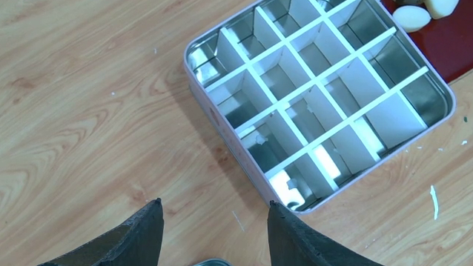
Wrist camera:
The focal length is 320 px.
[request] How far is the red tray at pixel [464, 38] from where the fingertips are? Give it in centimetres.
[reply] Approximately 36.7 centimetres
